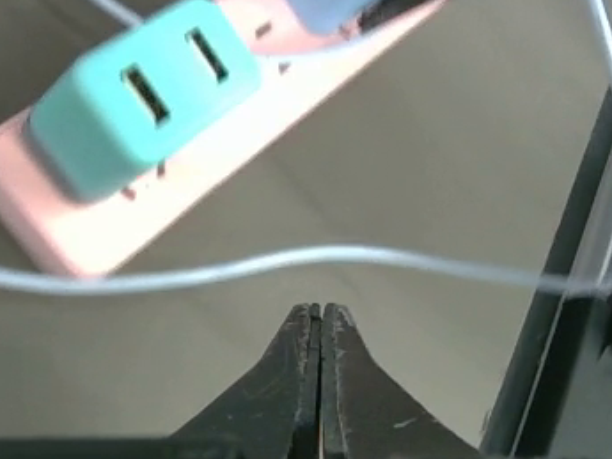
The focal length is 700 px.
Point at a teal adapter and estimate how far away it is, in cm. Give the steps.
Position in the image: (158, 82)
Edges: (102, 45), (178, 150)
Span in the image = √((178 − 102)² + (150 − 45)²) = 130 px
Actual span ≈ 2.6 cm
Distance from the camera = focal length × actual span / span in the image = 700 × 2.6 / 130 = 14.0 cm
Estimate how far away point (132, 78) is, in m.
0.144
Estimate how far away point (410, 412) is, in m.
0.090
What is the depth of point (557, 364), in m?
0.333
